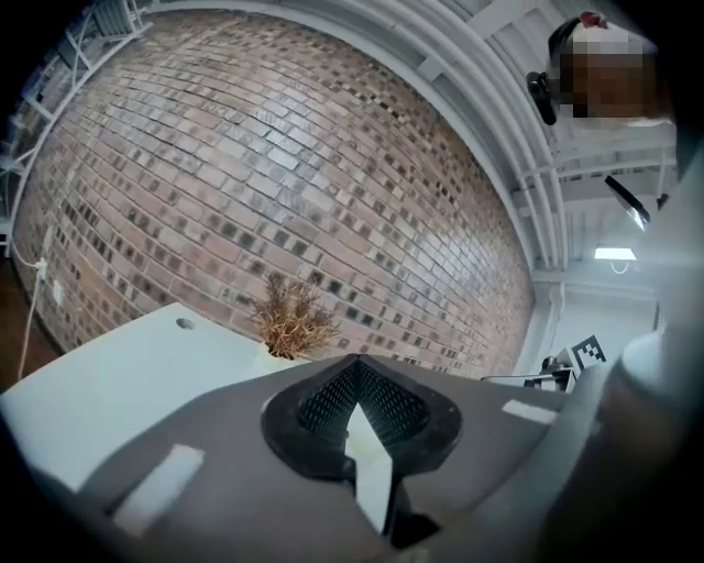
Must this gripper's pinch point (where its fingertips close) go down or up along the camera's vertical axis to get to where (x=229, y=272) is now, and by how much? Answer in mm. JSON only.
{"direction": "up", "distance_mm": 71}

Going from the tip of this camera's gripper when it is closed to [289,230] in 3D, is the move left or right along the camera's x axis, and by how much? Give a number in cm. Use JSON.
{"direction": "left", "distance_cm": 21.8}

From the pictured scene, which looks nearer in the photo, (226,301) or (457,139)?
(226,301)

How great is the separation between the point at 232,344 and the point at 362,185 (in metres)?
0.71

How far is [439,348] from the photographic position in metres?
0.87

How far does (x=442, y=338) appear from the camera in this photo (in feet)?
2.87

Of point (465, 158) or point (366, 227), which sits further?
point (465, 158)

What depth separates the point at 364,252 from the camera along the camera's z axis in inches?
24.82

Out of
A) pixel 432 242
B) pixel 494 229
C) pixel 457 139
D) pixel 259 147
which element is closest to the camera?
pixel 259 147

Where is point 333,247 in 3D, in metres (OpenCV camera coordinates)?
(-0.070, -0.106, 0.582)

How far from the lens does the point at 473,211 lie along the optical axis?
92.1cm

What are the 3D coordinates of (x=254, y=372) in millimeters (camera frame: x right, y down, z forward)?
(-254, 243, 356)

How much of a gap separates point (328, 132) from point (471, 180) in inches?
38.98

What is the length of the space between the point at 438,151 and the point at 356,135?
533mm

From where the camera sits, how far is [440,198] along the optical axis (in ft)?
2.57

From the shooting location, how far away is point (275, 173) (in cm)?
47.9

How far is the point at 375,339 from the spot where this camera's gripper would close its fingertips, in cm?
61.8

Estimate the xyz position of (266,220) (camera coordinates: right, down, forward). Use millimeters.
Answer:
(-280, -185, 486)

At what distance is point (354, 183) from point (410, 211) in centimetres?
28.8

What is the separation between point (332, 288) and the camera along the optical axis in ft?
1.95

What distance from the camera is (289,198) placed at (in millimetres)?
508

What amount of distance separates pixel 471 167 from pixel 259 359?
1.56m

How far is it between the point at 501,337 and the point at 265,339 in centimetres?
199.8

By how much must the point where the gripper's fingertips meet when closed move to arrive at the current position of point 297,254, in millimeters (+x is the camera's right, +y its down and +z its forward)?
(-195, -131, 426)

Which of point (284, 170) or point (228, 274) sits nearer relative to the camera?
point (228, 274)

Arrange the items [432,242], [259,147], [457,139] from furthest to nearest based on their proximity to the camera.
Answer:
[457,139] → [432,242] → [259,147]

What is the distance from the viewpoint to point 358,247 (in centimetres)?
61.9
